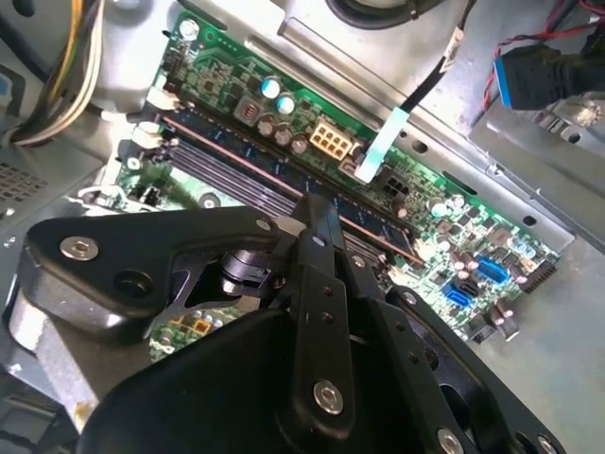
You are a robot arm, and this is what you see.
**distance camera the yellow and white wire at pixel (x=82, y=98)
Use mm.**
178

